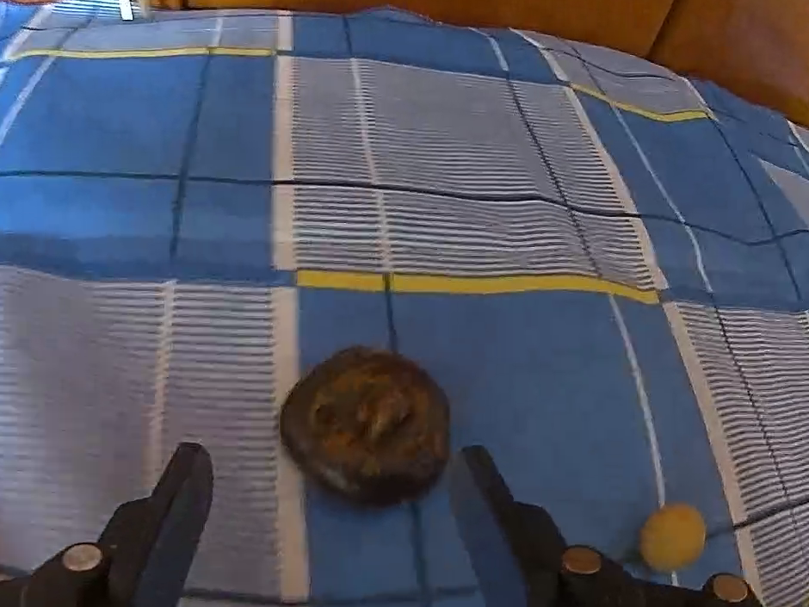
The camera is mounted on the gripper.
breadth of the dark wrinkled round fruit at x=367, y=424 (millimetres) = 47
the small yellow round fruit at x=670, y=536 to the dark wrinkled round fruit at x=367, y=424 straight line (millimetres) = 109
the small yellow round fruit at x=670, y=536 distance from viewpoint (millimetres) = 134
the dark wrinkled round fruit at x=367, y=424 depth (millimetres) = 139
